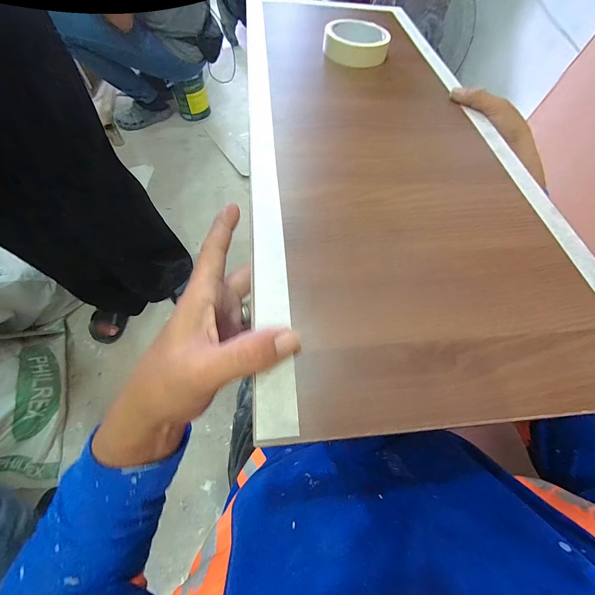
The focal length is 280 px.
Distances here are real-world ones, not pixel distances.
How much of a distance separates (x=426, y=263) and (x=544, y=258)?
104mm

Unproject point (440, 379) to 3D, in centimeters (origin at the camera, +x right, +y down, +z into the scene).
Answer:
(9.1, 5.3, 18.1)

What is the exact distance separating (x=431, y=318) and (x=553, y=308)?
0.10 metres

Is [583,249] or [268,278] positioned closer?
[268,278]

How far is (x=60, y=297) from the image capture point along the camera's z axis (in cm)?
96.2

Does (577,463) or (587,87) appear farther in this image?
(587,87)

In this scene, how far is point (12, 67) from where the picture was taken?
56.4 cm

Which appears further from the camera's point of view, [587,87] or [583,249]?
[587,87]

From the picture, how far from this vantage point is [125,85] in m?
1.33

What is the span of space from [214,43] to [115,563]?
5.823 ft

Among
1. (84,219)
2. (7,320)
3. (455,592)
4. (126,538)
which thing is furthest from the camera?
(7,320)

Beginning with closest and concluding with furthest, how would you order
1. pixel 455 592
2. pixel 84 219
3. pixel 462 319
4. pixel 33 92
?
pixel 455 592
pixel 462 319
pixel 33 92
pixel 84 219

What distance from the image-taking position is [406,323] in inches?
7.90

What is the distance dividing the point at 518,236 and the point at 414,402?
19.1cm

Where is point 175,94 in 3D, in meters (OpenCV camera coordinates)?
(-0.610, -1.018, 1.417)

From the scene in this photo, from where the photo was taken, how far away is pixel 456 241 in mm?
244

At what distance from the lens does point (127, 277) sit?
0.91 meters

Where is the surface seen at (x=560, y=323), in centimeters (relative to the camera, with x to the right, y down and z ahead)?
(19.5, 1.9, 20.9)

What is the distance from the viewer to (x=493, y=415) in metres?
0.17

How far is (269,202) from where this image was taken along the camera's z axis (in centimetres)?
25.0

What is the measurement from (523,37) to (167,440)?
1297 millimetres

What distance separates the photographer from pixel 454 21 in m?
1.08

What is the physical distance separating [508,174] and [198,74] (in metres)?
1.60
